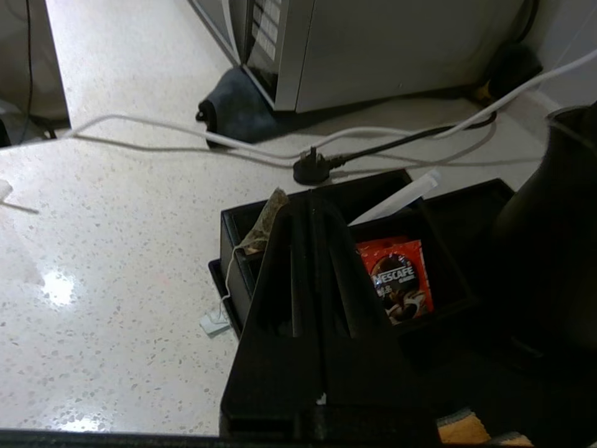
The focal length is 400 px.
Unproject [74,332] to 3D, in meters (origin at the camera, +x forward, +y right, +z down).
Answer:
(0.297, -0.172, 0.084)

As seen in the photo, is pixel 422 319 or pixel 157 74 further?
pixel 157 74

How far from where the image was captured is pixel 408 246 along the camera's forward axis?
0.331 meters

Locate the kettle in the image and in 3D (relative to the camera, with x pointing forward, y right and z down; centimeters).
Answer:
[589, 229], at (25.9, 18.1, 0.4)

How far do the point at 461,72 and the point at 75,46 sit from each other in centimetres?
56.0

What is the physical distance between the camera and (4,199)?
36.6 cm

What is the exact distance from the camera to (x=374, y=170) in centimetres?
48.5

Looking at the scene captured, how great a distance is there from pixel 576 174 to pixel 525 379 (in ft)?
0.560

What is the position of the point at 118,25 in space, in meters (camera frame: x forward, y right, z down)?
(0.615, -0.285, -0.313)

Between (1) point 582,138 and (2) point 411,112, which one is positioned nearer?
(1) point 582,138

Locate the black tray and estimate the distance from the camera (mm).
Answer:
(247, 214), 287 mm

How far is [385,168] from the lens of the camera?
490mm

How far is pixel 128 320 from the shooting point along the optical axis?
1.017 ft

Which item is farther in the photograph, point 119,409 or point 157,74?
point 157,74

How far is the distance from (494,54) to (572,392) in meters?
0.464

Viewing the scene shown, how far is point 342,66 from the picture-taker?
473mm

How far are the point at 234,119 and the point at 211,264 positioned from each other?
0.198m

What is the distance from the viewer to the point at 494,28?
0.551 m

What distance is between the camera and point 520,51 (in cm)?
56.4
